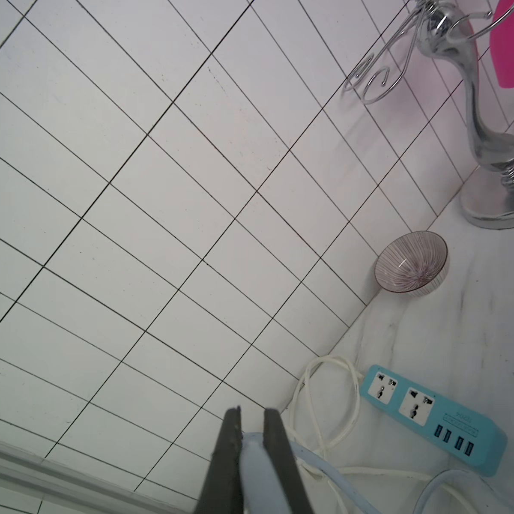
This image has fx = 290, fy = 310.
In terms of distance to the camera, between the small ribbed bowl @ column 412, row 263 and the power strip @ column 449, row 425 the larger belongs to the small ribbed bowl.
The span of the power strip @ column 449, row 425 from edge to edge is 4.9 centimetres.
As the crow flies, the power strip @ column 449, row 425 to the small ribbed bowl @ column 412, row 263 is 24.2 centimetres.
